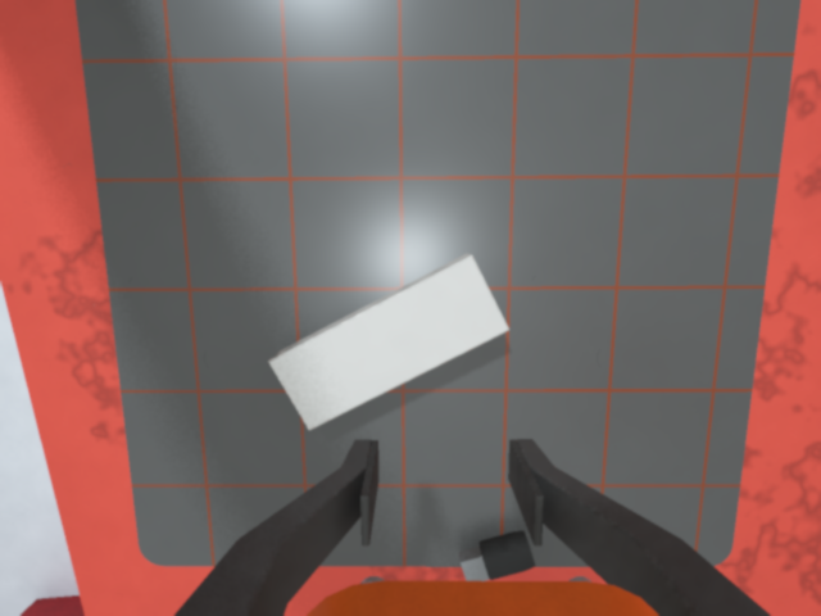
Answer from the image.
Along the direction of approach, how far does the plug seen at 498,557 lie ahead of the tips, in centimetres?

Roughly 7.6 centimeters

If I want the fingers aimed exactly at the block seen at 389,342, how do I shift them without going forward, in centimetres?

2.3 centimeters left / 2.7 centimeters up

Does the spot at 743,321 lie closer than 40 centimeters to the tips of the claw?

Yes

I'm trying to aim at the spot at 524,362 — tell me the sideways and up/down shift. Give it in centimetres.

5.1 centimeters right / 0.9 centimeters up

